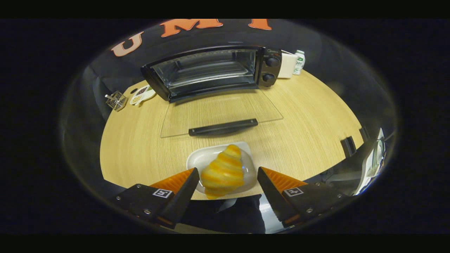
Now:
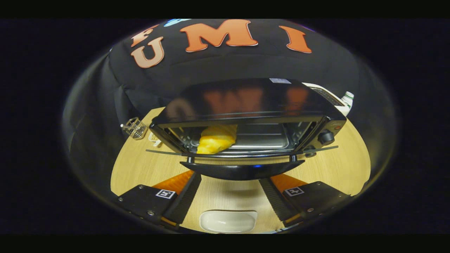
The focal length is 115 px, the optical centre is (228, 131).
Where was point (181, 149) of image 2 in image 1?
[161, 86]
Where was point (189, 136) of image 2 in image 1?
[167, 78]
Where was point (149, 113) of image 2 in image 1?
[128, 89]
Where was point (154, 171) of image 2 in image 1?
[138, 126]
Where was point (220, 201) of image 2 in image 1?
hidden
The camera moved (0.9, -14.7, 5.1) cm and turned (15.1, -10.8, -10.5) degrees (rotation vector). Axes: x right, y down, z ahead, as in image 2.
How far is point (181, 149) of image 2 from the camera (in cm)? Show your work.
Match in image 1: (161, 86)
Lens distortion: too large to triangulate
Estimated depth ~ 27.4 cm
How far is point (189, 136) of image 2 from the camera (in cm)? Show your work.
Match in image 1: (167, 78)
Lens distortion: too large to triangulate
Estimated depth ~ 29.5 cm
